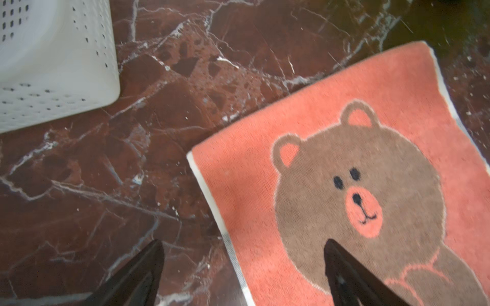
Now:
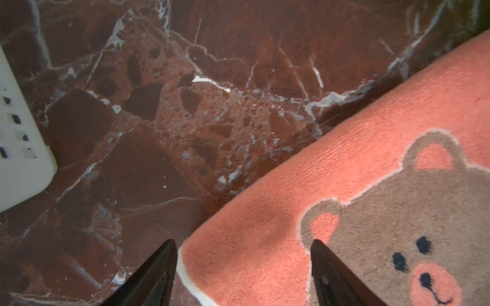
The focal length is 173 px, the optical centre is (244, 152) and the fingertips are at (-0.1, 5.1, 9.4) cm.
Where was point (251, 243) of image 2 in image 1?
[238, 152]
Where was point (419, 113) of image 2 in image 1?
[349, 88]
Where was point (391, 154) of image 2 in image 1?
[332, 112]
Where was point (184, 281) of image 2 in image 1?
[192, 167]
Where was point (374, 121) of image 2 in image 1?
[321, 89]
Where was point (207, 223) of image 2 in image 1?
[209, 138]
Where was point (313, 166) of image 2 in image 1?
[283, 112]
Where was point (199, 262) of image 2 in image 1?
[202, 159]
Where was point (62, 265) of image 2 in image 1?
[99, 163]
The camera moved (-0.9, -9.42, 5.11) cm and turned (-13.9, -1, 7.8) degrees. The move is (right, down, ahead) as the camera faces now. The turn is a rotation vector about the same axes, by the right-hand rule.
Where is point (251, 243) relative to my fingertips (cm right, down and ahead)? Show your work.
Same point in image 1: (238, 152)
Lens distortion: small
Corrected for the turn = (238, 152) rotated by (13.9, 1, -7.8) degrees = (238, 110)
Parallax in y = 110 − 243 = -133 px
Pixels from centre = 110 − 152 = -42 px
Depth = (focal length × move down − pixels from centre × move ahead) ÷ parallax = (173 × (-9.42) − (-42) × 5.11) ÷ (-133) = (-1629.66 − (-214.62)) ÷ (-133) = -1415.04 ÷ (-133) = 10.6 cm
Right of the camera ≈ 0.4 cm
Down from the camera ≈ 5.3 cm
From the fingertips = (right, down, depth) − fingertips = (0.4, 5.3, 10.6) − (-0.1, 5.1, 9.4) = (0.5, 0.2, 1.2) cm
Between the fingers? maybe
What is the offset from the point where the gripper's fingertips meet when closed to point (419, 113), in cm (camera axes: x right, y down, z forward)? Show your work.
Same point in image 1: (349, 88)
Lens distortion: small
Corrected for the turn = (349, 88) rotated by (13.9, 1, -7.8) degrees = (355, 16)
Parallax in y = 16 − 113 = -97 px
Pixels from centre = 16 − 152 = -136 px
Depth = (focal length × move down − pixels from centre × move ahead) ÷ parallax = (173 × (-9.42) − (-136) × 5.11) ÷ (-97) = (-1629.66 − (-694.96)) ÷ (-97) = -934.7 ÷ (-97) = 9.6 cm
Right of the camera ≈ 9.8 cm
Down from the camera ≈ -2.0 cm
From the fingertips = (right, down, depth) − fingertips = (9.8, -2.0, 9.6) − (-0.1, 5.1, 9.4) = (9.9, -7.1, 0.2) cm
Between the fingers? no
